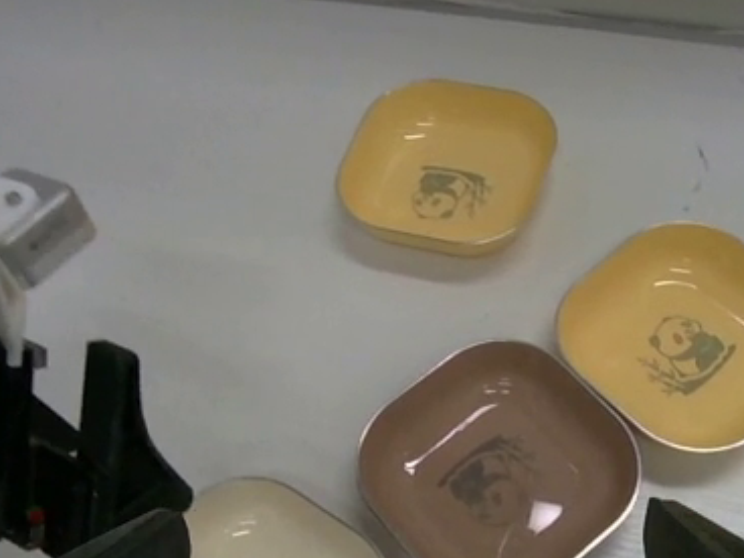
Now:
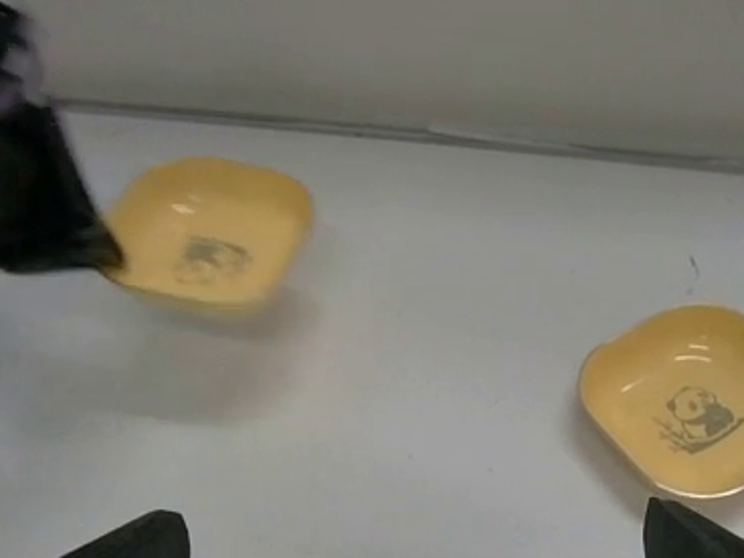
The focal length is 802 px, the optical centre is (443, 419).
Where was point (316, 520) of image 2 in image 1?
[291, 454]
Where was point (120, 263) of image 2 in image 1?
moved
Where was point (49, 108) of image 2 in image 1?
moved
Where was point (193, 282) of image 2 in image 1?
moved
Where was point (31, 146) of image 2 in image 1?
moved
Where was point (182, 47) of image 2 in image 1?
out of view
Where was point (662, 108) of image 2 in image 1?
out of view
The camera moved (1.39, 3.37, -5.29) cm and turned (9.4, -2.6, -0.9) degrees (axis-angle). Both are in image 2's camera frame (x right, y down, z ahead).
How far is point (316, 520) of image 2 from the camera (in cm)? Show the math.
Match in image 1: (291, 454)
Lens distortion: small
With the camera's turn undone = (291, 454) rotated by (-9.4, 2.6, 0.9) degrees = (324, 585)
Shift in y = 585 − 520 = 65 px
Pixels from centre = 585 − 419 = 166 px
Depth = (focal length × move down − pixels from centre × move ahead) ÷ shift = (802 × 3.37 − 166 × (-5.29)) ÷ 65 = (2702.74 − (-878.14)) ÷ 65 = 3580.88 ÷ 65 = 55.1 cm
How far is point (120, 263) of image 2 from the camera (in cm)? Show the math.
Match in image 1: it moved, so can't triangulate
Depth by eye ≈ 54.8 cm
